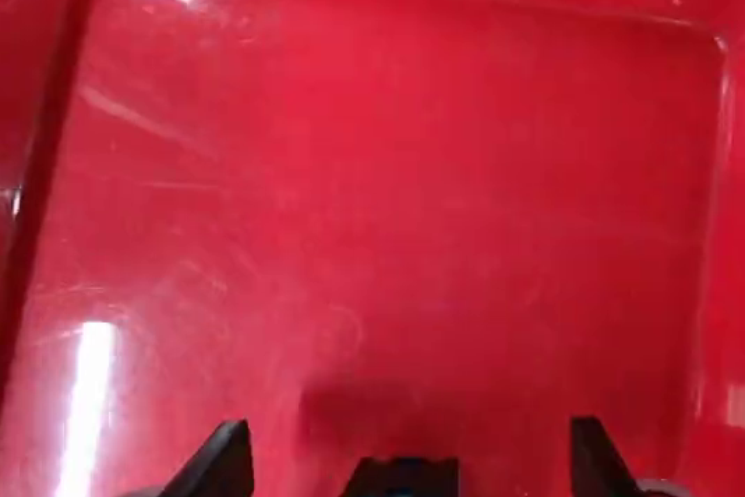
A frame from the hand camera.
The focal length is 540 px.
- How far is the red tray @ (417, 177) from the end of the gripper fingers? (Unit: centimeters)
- It measures 7.4 centimeters.
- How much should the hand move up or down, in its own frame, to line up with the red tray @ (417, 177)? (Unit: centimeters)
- It's 7.1 centimeters up in the gripper's frame.
